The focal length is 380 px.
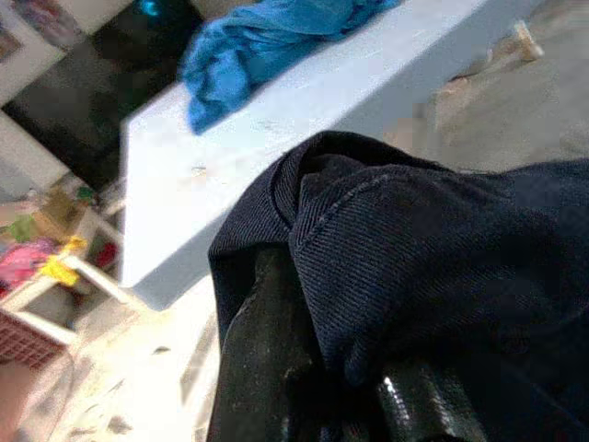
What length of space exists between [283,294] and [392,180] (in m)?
0.028

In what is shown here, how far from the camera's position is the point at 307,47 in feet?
1.732

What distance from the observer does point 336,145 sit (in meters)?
0.100

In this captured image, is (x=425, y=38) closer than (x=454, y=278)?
No

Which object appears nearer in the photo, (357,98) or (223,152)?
(357,98)

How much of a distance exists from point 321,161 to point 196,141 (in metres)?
0.485

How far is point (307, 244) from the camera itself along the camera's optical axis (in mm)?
61

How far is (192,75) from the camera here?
0.546 meters

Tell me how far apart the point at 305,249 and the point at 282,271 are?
12 mm

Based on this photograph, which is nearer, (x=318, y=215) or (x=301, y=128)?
(x=318, y=215)

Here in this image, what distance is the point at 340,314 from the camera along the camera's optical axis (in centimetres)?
5.7

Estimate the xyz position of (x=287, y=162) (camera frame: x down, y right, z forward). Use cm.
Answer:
(-1.3, -0.2, 8.6)

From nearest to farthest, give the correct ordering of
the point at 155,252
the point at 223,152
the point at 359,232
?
1. the point at 359,232
2. the point at 155,252
3. the point at 223,152

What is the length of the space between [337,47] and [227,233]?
1.554ft

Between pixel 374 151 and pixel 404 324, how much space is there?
0.198 ft

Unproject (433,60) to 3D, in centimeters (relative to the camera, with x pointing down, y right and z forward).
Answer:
(-15.9, 13.6, 37.1)

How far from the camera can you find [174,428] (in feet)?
3.961

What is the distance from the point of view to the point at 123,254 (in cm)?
40.6

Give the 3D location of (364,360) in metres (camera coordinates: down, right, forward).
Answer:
(0.021, 0.010, 0.057)

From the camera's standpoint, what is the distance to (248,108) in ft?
1.681

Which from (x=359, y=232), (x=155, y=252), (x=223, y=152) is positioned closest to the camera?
(x=359, y=232)

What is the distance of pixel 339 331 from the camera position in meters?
0.057

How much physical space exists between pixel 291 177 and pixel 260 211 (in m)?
0.010
